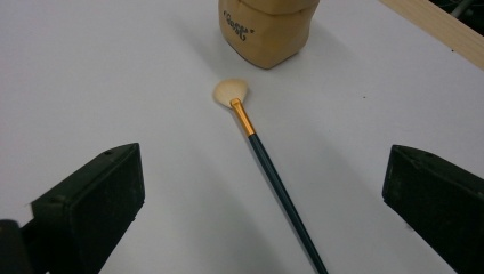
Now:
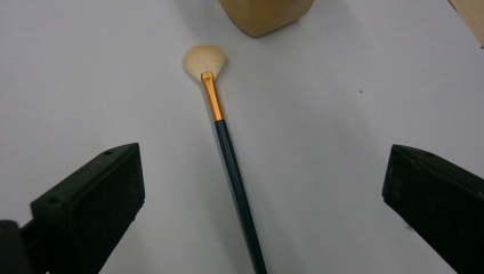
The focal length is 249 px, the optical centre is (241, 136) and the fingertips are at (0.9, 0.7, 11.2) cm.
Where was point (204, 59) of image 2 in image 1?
[231, 89]
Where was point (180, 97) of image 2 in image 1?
[215, 122]
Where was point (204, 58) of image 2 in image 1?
[231, 89]
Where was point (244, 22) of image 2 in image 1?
[257, 57]
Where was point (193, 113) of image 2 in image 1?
[227, 133]
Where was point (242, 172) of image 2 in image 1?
[279, 176]
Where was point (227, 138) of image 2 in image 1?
[261, 147]
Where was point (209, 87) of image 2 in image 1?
[238, 110]
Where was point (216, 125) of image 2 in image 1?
[249, 138]
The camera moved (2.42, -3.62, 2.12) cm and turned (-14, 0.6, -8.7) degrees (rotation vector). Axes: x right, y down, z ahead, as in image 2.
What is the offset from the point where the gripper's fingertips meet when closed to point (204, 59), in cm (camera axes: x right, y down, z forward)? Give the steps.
In image 1: (231, 89)
Lens distortion: small
Without the rotation = (231, 89) rotated by (14, -0.6, 8.7) degrees = (240, 20)
Parallax in y = 20 - 59 = -39 px
Pixels from centre = 20 - 136 = -116 px
Depth = (focal length * move down - pixels from centre * move ahead) / parallax = (249 * (-3.62) - (-116) * 2.12) / (-39) = (-901.38 - (-245.92)) / (-39) = -655.46 / (-39) = 16.8 cm
Right of the camera = (x - centre x) * depth / focal length = (204 - 241) * 16.8 / 249 = -2.5 cm
Down from the camera = (y - centre y) * depth / focal length = (59 - 136) * 16.8 / 249 = -5.2 cm
From the fingertips = (right, down, depth) - fingertips = (-2.5, -5.2, 16.8) - (0.9, 0.7, 11.2) = (-3.4, -5.9, 5.6) cm
Between the fingers? no
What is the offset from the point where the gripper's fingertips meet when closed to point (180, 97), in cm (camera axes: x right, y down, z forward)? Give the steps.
In image 1: (215, 122)
Lens distortion: small
Without the rotation = (215, 122) rotated by (14, -0.6, 8.7) degrees = (218, 55)
Parallax in y = 55 - 97 = -42 px
Pixels from centre = 55 - 136 = -81 px
Depth = (focal length * move down - pixels from centre * move ahead) / parallax = (249 * (-3.62) - (-81) * 2.12) / (-42) = (-901.38 - (-171.72)) / (-42) = -729.66 / (-42) = 17.4 cm
Right of the camera = (x - centre x) * depth / focal length = (180 - 241) * 17.4 / 249 = -4.3 cm
Down from the camera = (y - centre y) * depth / focal length = (97 - 136) * 17.4 / 249 = -2.7 cm
From the fingertips = (right, down, depth) - fingertips = (-4.3, -2.7, 17.4) - (0.9, 0.7, 11.2) = (-5.2, -3.4, 6.2) cm
Between the fingers? no
